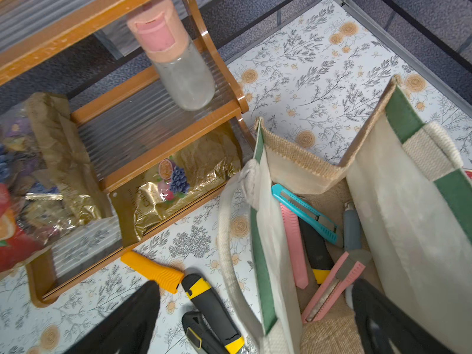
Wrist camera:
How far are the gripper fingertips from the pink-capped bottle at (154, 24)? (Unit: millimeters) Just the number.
221
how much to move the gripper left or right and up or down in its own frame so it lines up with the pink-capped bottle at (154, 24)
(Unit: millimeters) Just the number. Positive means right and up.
(-91, 122)
